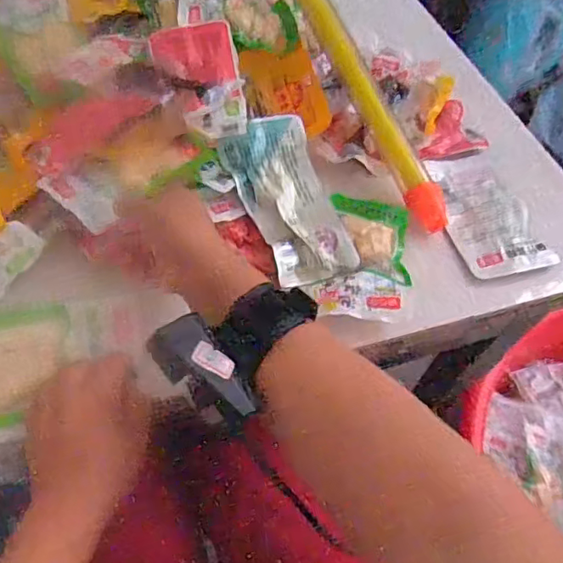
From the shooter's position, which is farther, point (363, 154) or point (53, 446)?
point (363, 154)

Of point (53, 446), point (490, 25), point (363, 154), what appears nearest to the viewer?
point (53, 446)

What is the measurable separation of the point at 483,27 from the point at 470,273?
0.868 metres

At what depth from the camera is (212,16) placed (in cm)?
56.0

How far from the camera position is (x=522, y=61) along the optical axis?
3.830 ft

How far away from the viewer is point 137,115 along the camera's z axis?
49.3 centimetres

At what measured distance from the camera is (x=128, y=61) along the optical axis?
1.695 ft

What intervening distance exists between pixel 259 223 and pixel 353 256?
0.275ft

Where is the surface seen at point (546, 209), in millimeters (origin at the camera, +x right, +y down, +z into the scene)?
(271, -74, 605)

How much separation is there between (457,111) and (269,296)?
347 millimetres

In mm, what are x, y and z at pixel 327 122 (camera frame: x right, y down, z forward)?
(43, -151, 551)

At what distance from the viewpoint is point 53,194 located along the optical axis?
1.485 ft

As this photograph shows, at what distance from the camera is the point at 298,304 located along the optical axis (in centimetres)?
36.8

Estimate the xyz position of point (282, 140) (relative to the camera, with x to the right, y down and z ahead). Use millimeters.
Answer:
(0, -125, 511)

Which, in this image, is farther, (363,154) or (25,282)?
(363,154)

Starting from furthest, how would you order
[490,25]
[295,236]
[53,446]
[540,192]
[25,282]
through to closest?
[490,25]
[540,192]
[295,236]
[25,282]
[53,446]

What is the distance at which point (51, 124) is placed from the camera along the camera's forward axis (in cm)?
49.4

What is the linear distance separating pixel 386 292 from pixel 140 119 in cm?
25.5

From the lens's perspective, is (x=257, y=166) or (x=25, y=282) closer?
(x=25, y=282)

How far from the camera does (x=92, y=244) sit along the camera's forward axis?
433mm

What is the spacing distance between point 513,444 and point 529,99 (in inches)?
30.31

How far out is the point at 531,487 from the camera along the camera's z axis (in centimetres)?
76.2

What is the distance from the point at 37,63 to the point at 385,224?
0.351 m
